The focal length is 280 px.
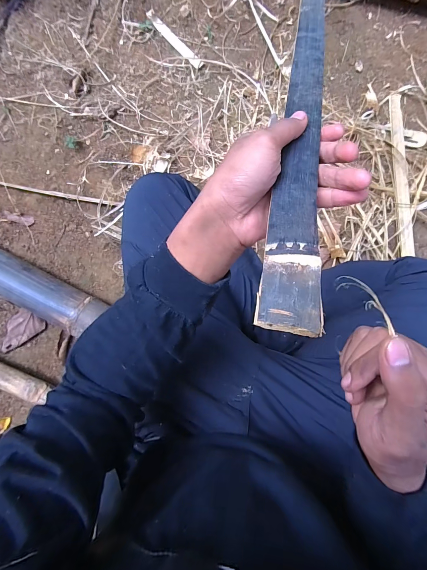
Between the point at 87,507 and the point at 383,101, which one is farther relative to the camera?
the point at 383,101

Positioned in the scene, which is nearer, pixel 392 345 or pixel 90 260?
pixel 392 345

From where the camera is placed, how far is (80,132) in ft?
2.231

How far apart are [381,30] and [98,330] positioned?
2.866 feet

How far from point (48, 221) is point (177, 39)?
55.5 cm

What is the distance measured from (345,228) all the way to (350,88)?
1.119 feet

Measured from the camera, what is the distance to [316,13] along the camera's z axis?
31.2cm

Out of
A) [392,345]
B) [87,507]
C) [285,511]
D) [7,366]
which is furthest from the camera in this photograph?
[7,366]

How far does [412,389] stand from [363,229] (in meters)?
0.516

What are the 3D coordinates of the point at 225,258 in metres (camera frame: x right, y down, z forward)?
(0.011, -0.024, 0.225)

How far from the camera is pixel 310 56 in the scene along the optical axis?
27.0 cm

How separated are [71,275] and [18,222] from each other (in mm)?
188

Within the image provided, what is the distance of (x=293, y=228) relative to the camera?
18.4 centimetres

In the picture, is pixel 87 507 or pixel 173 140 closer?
pixel 87 507

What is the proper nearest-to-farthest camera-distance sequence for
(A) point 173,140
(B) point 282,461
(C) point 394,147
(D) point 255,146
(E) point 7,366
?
(D) point 255,146, (B) point 282,461, (C) point 394,147, (A) point 173,140, (E) point 7,366

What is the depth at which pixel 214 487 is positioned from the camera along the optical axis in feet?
0.882

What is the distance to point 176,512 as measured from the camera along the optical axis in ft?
0.796

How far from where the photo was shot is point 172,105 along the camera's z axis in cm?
65.4

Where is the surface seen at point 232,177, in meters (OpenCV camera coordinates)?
(0.014, -0.077, 0.187)

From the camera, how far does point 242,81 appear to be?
2.051 feet

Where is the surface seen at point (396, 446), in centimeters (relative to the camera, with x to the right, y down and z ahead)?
(10.9, 9.3, 16.9)

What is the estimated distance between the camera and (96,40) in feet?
2.152

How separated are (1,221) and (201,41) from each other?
66.9 cm
